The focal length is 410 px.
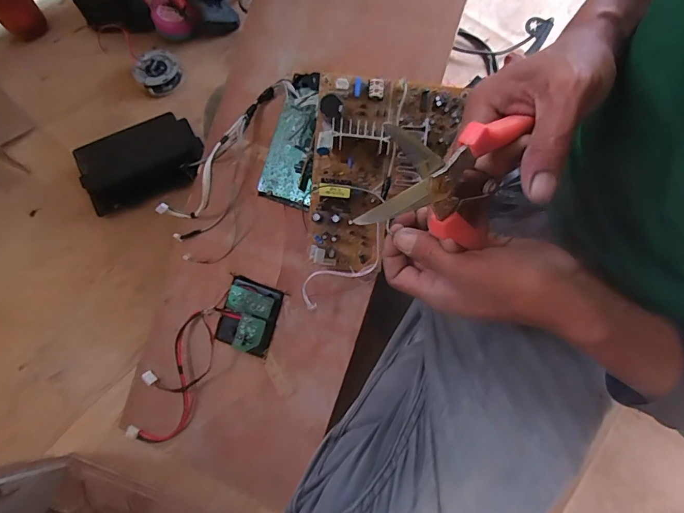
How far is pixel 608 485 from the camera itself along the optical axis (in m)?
0.49

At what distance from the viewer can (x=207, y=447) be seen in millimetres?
488

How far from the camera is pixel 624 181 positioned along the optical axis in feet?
1.06

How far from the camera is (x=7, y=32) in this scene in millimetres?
685

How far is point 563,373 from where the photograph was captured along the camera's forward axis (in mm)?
357

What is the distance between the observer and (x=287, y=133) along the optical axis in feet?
1.53

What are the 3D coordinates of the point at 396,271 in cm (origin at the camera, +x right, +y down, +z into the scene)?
(4.5, 1.2, 33.8)

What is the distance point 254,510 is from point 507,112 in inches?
19.75

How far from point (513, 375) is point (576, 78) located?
0.783ft

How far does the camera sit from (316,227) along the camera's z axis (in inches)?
16.96

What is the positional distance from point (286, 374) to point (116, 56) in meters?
0.59

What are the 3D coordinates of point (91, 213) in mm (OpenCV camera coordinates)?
(-364, -62, 614)

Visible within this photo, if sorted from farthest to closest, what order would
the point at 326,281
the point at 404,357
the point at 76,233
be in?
the point at 76,233, the point at 326,281, the point at 404,357

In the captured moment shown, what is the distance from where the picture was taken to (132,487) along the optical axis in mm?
492

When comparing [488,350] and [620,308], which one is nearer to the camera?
[620,308]

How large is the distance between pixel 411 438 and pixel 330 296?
7.12 inches

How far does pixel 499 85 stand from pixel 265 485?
449 mm

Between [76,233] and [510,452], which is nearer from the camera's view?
[510,452]

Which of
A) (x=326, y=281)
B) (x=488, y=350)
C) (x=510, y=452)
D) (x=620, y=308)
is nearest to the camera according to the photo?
(x=620, y=308)

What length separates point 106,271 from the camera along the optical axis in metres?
0.59

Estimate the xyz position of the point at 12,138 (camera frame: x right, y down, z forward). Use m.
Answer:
(-0.492, -0.177, 0.637)

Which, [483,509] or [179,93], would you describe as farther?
[179,93]

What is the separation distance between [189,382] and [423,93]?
40.7cm
